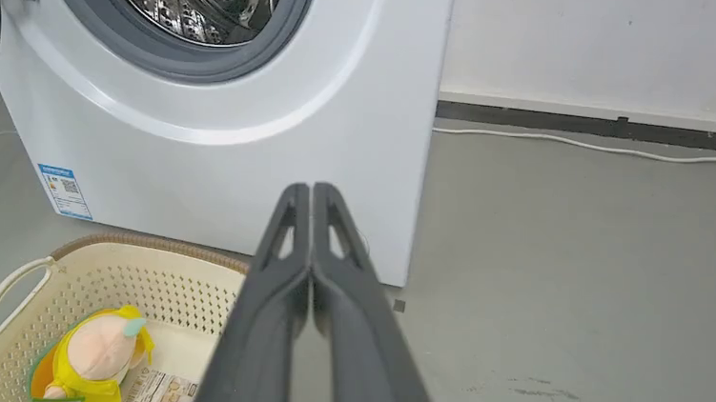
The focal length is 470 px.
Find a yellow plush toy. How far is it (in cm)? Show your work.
Pixel: (100, 349)
Endpoints: (57, 343), (120, 381)
Span in pixels = sqrt((120 - 57)^2 + (381 - 343)^2) = 74 px
Actual span: about 7.9 cm
Depth = focal length * actual span / span in pixels = 470 * 7.9 / 74 = 50.2 cm
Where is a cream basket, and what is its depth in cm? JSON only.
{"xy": [109, 271], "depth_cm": 61.9}
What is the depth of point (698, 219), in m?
0.797
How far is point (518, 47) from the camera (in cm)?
95.5
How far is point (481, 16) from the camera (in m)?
0.942
